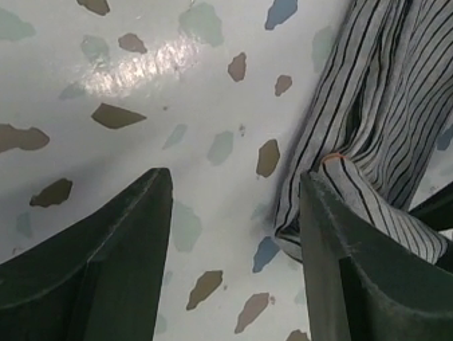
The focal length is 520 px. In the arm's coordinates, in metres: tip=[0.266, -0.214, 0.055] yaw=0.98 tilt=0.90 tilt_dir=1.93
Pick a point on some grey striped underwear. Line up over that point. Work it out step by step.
Grey striped underwear: at (425, 16)
Going straight down, the gripper lands at: (161, 148)
Error right in the picture ≈ 0.132 m
Error up in the picture ≈ 0.047 m
Picture right, in the arm's axes = (cos(yaw), sin(yaw)) = (cos(0.98), sin(0.98)) = (0.557, 0.830)
Picture up, in the arm's axes = (-sin(yaw), cos(yaw)) = (-0.830, 0.557)
Move = error right * picture right + error up * picture up = 0.132 * (0.557, 0.830) + 0.047 * (-0.830, 0.557) = (0.035, 0.136) m
Goal = tip + move = (0.266, -0.214) + (0.035, 0.136) = (0.301, -0.078) m
Length of the move = sqrt(0.035^2 + 0.136^2) = 0.140 m
Already lined up (within 0.02 m)? 0.140 >= 0.02, so no
